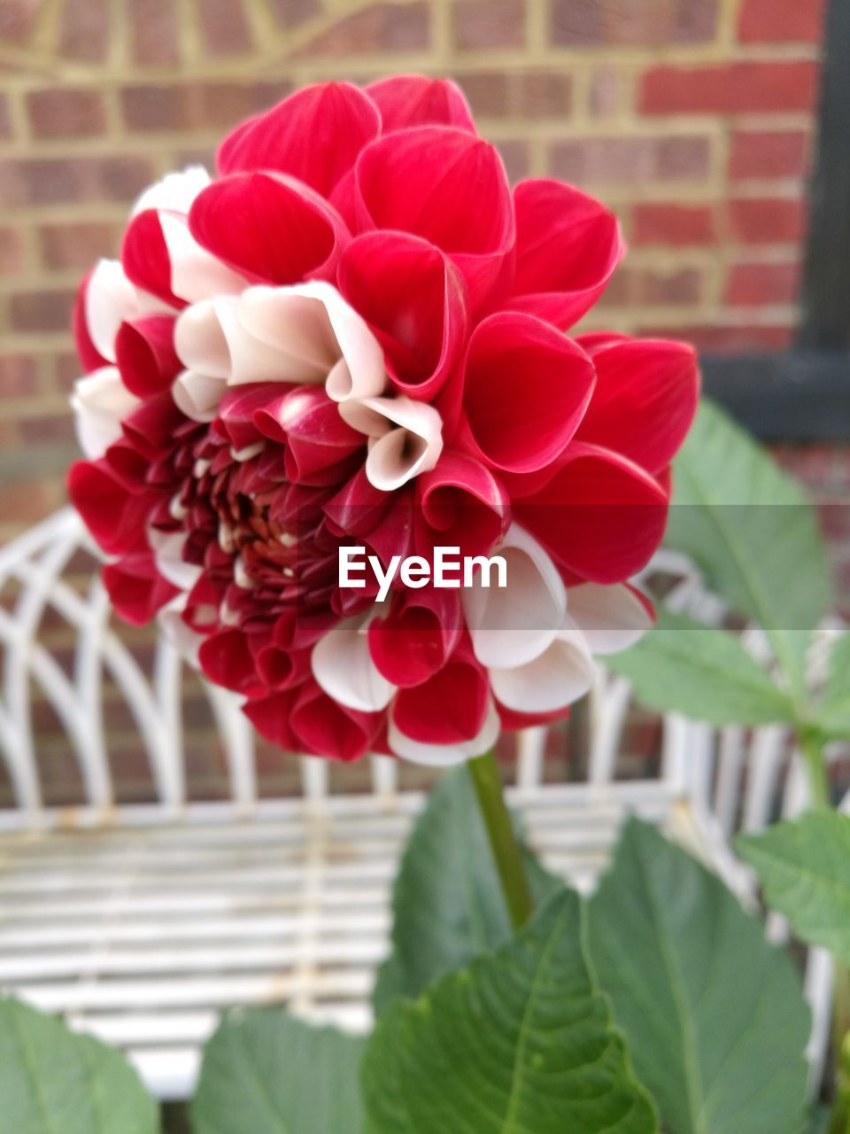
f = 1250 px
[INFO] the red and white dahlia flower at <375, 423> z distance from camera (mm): 185
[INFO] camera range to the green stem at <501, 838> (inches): 8.1
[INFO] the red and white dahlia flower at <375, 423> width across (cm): 10.1
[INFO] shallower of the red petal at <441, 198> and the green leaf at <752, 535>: red petal
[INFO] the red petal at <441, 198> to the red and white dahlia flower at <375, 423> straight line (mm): 34
